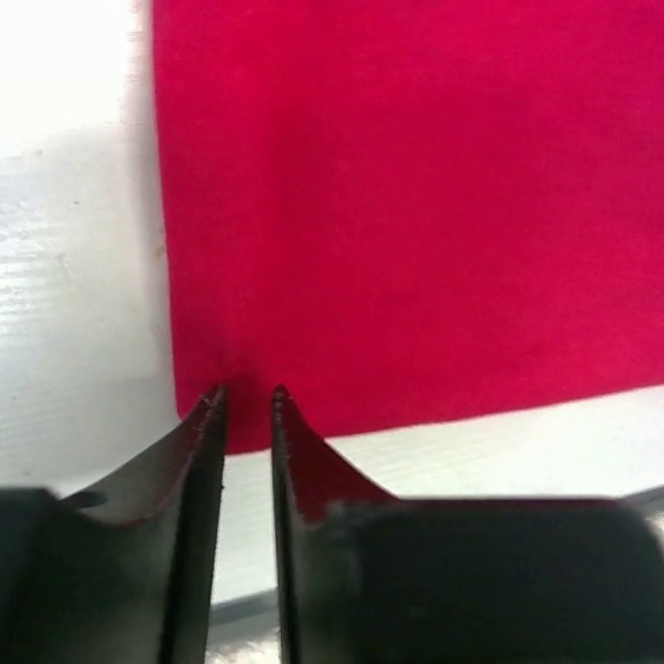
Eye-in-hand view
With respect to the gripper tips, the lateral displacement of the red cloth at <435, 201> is 5.5 cm to the right.
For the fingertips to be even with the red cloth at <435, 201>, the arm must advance 5.0 cm.
